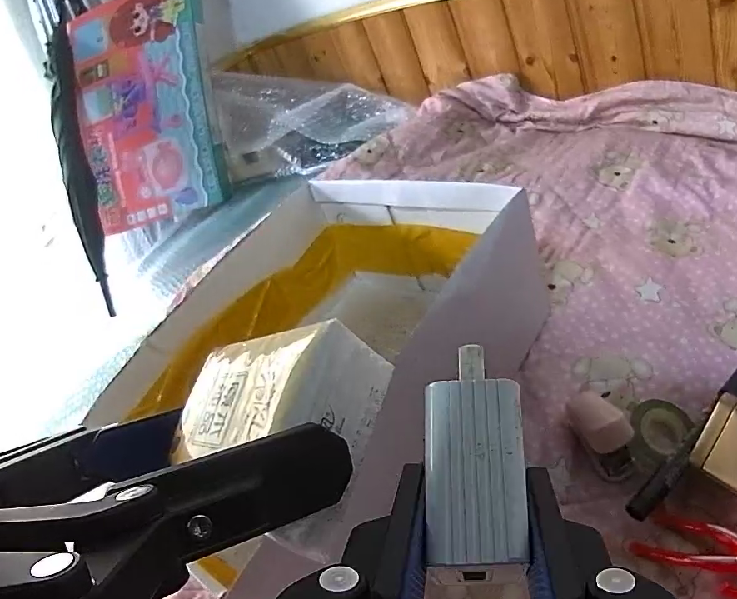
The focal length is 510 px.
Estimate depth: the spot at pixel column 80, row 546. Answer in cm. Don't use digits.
Seven centimetres
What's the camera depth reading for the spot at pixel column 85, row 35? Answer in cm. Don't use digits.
Eighty-four centimetres
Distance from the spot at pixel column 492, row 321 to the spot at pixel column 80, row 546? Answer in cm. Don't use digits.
Twenty-nine centimetres
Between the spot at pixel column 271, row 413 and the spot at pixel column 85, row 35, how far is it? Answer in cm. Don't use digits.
One hundred eight centimetres
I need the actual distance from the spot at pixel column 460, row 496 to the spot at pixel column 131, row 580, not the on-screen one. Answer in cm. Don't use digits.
Six centimetres
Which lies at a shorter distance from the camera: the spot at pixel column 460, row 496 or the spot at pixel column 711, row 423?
The spot at pixel column 460, row 496
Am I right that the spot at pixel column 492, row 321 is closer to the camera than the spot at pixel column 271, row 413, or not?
No
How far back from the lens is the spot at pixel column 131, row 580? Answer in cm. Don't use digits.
Seven centimetres
